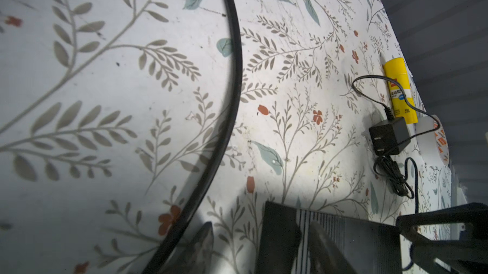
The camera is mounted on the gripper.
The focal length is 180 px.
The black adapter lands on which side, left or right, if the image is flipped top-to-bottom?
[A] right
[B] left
[A]
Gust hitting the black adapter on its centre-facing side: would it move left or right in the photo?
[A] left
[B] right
[B]
